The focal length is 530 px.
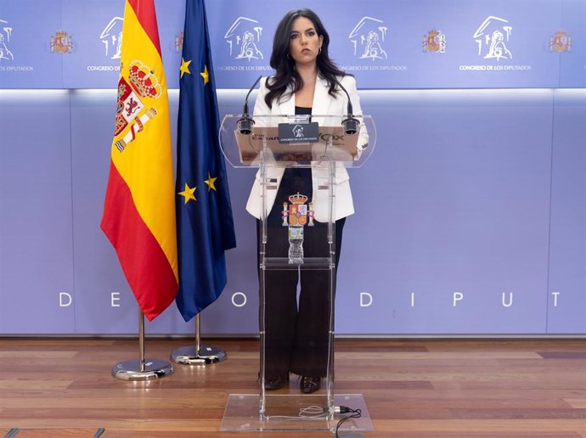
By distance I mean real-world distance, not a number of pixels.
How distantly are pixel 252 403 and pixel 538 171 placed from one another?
228 centimetres

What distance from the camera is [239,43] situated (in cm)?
321

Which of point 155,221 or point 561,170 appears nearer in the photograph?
point 155,221

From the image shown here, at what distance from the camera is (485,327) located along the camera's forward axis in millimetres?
3377

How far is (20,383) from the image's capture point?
8.74 ft

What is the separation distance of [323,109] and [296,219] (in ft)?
1.98

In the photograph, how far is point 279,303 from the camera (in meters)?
2.27

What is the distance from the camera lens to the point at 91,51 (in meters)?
3.21

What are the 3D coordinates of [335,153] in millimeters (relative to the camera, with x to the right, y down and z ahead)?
(164, -257, 2064)

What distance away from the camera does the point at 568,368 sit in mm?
2898

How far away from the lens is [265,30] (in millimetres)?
3213

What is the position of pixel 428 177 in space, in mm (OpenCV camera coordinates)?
(859, -261, 3348)

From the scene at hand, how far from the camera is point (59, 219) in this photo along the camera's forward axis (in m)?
3.35

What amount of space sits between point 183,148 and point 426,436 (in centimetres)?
185

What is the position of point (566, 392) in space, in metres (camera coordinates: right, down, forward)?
(1.32, 0.84, 2.56)

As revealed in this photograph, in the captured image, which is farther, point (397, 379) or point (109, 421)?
point (397, 379)

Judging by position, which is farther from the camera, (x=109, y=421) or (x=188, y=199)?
(x=188, y=199)

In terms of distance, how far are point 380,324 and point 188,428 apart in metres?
1.58

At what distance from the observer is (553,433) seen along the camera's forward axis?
2121 millimetres

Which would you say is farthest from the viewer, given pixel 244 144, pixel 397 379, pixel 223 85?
pixel 223 85

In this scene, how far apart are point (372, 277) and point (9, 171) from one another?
2397 millimetres

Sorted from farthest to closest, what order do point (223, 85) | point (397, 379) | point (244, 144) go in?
point (223, 85) > point (397, 379) > point (244, 144)

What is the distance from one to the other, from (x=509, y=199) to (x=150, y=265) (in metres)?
2.22
